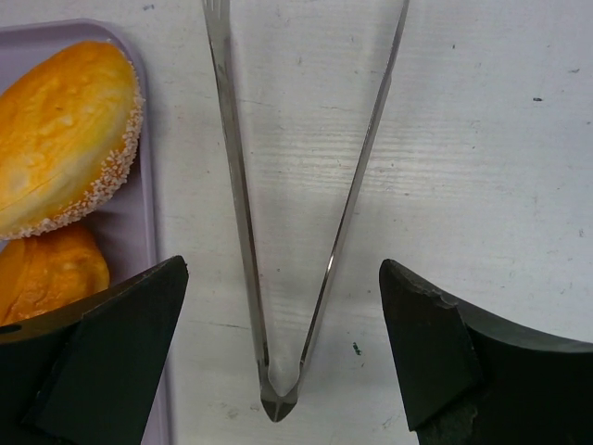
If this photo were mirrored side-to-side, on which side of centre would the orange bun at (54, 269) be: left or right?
right
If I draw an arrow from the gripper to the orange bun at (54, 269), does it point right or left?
left
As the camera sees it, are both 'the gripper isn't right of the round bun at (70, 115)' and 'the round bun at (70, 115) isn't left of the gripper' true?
no
